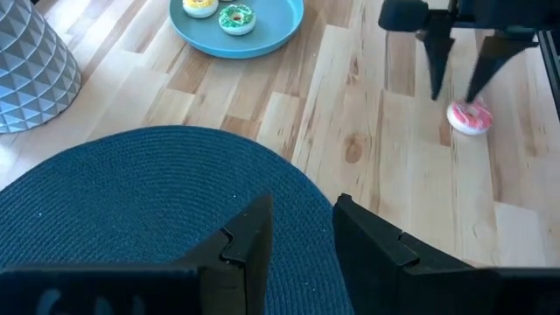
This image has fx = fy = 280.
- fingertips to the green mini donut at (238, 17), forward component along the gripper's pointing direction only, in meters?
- For the fingertips to be even with the green mini donut at (238, 17), the arm must advance 0.339 m.
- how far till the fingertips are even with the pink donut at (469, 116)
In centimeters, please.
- Counting only the direction the gripper points, the pink donut at (469, 116) is ahead of the jaw tips by 23.8 cm.
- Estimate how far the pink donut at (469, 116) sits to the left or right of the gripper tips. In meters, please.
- The side offset from the fingertips to the pink donut at (469, 116) works out to 0.213 m to the right.
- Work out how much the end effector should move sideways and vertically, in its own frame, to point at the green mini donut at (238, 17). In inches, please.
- The alignment correction needed for the green mini donut at (238, 17) in the gripper's own frame is 2.8 in to the left and 4.2 in up.
